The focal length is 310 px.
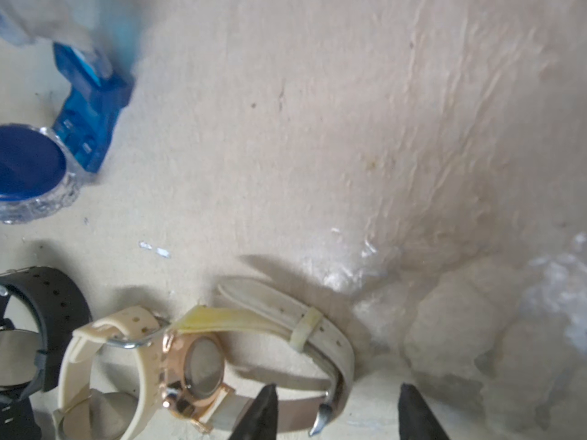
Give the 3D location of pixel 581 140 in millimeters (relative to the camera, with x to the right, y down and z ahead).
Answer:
(70, -18, 65)

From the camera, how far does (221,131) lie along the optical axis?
0.372 ft

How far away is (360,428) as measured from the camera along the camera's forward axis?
115 mm

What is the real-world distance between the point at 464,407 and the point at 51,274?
0.643 feet

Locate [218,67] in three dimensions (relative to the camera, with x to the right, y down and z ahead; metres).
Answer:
(-0.024, -0.047, 0.108)

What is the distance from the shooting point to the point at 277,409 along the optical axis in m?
0.092

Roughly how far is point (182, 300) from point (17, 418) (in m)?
0.121

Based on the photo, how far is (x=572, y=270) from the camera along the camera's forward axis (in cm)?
7.1

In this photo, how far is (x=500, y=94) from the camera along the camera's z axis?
0.235ft

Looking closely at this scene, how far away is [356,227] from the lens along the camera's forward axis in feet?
0.320

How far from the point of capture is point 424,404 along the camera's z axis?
0.255 feet

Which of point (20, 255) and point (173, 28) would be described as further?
point (20, 255)

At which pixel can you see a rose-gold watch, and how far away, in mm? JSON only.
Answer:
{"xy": [200, 369], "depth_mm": 129}

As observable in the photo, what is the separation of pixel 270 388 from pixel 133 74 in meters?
0.115

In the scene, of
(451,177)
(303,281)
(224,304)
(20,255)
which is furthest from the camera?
(20,255)

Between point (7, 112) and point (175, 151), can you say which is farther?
point (7, 112)

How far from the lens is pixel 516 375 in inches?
3.27

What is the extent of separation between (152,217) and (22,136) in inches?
2.08
